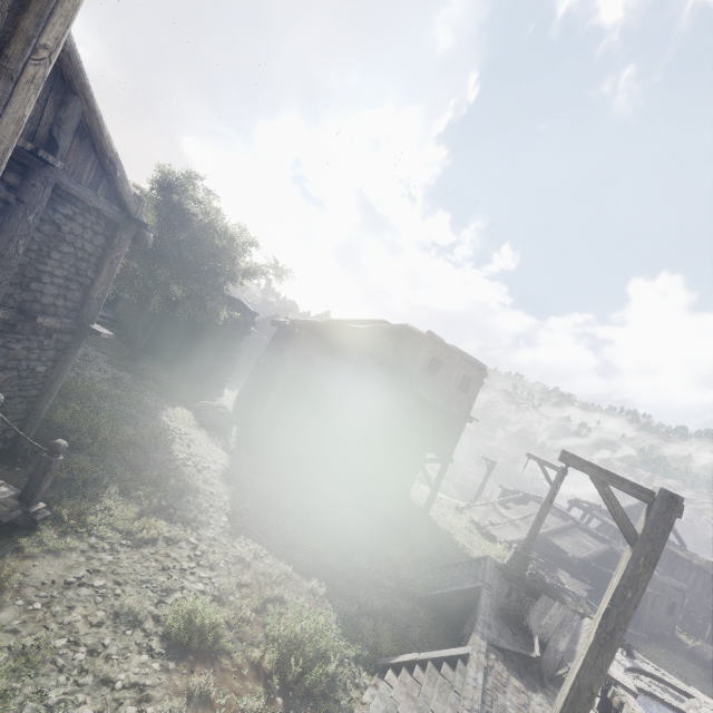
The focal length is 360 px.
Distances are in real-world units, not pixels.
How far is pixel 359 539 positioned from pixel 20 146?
14895 millimetres

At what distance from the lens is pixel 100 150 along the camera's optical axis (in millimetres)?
7410

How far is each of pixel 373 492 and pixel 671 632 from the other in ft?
68.1

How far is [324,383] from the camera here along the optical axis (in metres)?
21.6

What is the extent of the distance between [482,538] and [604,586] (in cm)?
775

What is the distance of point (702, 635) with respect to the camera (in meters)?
25.9

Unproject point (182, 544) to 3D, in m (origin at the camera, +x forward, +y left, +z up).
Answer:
(8.95, 4.37, -4.71)

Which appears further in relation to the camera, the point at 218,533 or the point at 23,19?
the point at 218,533

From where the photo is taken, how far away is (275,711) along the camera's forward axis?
6113mm

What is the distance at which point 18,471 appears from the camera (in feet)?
27.9

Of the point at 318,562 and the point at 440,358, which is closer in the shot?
the point at 318,562

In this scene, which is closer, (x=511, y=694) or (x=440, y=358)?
(x=511, y=694)

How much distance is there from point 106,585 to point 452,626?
1021cm

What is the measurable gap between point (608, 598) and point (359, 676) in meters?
5.68

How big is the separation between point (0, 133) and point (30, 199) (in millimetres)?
3328

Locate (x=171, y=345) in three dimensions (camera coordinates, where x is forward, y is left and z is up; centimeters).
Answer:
(2639, 1373, 78)

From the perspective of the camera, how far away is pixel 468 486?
54.6m

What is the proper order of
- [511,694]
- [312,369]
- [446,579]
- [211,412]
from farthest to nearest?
[312,369] → [211,412] → [446,579] → [511,694]

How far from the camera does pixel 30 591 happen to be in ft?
19.9

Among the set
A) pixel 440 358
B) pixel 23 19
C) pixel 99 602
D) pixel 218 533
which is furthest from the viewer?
pixel 440 358

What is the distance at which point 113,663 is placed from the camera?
562 cm

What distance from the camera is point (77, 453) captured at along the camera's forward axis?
31.8ft

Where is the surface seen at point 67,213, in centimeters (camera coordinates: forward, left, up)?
(743, 602, 298)
